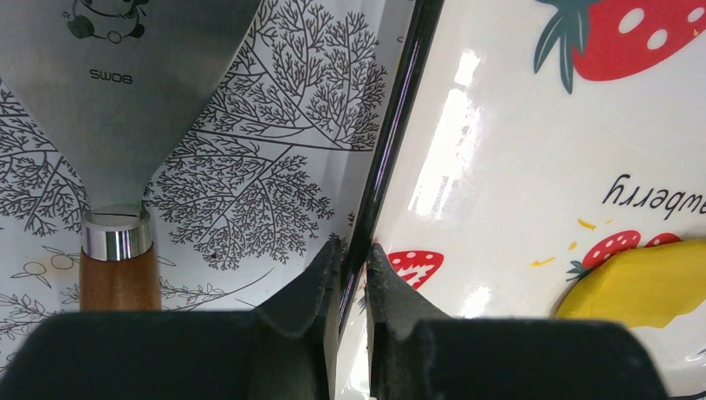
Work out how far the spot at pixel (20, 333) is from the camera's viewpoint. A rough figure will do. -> That's 0.14 m.
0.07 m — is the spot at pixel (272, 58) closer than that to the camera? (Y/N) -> N
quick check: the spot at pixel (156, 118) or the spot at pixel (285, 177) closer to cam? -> The spot at pixel (156, 118) is closer.
